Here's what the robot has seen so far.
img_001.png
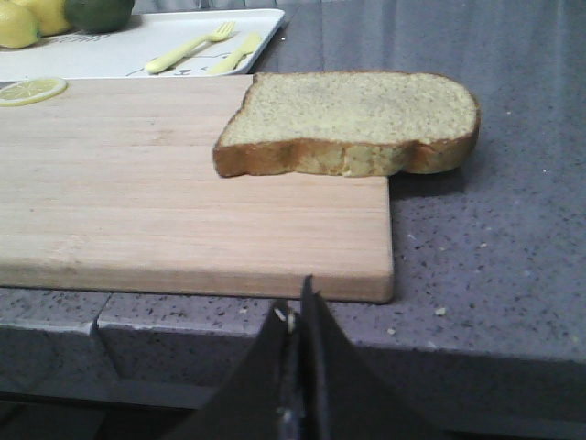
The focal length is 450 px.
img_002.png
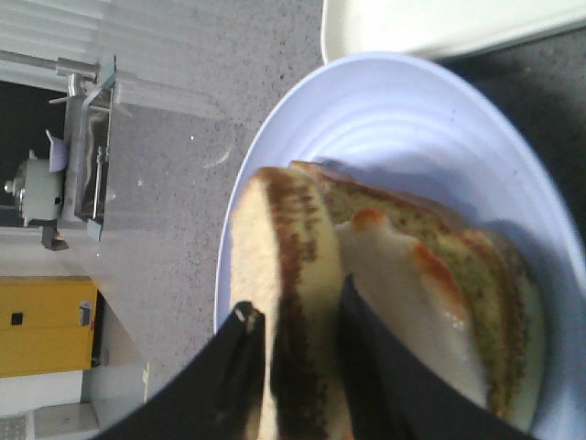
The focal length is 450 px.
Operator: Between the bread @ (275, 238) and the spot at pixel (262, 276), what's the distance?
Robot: 1.2 centimetres
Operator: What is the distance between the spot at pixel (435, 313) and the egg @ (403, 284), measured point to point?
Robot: 1.3 centimetres
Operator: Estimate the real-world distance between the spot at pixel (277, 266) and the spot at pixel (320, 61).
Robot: 16.2 centimetres
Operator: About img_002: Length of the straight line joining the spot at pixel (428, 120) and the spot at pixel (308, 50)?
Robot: 11.3 centimetres
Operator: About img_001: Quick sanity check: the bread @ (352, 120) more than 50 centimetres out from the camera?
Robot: no
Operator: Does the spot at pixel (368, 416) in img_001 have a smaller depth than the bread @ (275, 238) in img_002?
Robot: yes
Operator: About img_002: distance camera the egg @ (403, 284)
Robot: 13.8 centimetres
